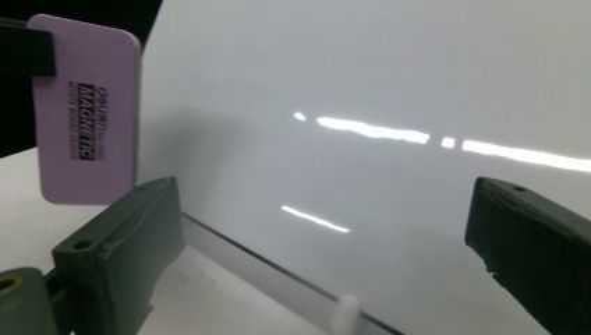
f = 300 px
**Taking depth into account, what's the distance between the point at (307,84) and the point at (276,66)?**
0.034 meters

**Taking depth into account, what's the distance between the point at (227,116) and the point at (576,173)?**
0.214 meters

**Taking depth into account, what's the distance between the point at (574,131) and the point at (562,91)?**
0.021 meters

**Is the distance from the camera to the point at (307,84) greater than the distance to the point at (576,173)? Reply YES or NO.**
YES

